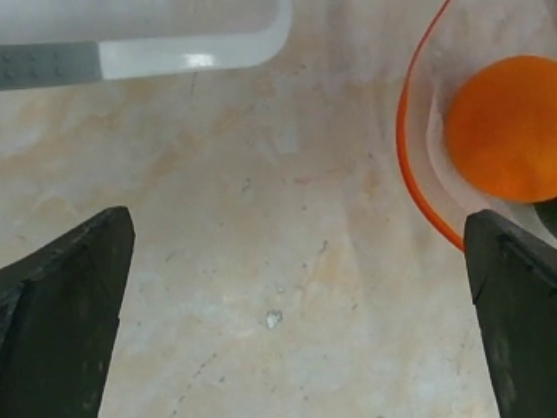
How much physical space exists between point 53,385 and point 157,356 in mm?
173

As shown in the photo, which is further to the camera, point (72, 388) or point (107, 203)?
point (107, 203)

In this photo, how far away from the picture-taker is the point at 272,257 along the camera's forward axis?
0.988 feet

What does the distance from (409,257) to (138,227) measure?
0.500 ft

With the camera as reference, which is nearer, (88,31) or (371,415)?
(88,31)

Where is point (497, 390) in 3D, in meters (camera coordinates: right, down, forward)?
(0.045, 0.037, 0.130)

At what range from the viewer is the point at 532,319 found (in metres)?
0.11

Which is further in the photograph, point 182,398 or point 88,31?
point 182,398

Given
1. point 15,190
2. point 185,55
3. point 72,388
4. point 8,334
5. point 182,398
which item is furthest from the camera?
point 182,398

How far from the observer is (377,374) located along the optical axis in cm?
33.8

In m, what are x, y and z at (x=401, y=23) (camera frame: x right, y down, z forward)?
(0.067, -0.101, 0.328)

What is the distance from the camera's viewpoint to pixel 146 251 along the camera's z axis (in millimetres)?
271

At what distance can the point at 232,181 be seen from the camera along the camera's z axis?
0.29m

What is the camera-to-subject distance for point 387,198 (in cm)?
33.2

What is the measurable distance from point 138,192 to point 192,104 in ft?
0.15

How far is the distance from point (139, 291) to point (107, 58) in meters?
0.13

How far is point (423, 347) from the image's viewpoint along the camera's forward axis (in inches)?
13.92

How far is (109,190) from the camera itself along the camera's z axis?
0.854 feet

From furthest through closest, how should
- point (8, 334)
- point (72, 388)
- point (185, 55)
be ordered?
point (185, 55) > point (72, 388) > point (8, 334)

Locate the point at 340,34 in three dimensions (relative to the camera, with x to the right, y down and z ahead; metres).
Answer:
(0.032, -0.089, 0.310)

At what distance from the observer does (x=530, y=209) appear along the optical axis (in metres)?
0.36

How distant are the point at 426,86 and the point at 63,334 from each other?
0.897 feet
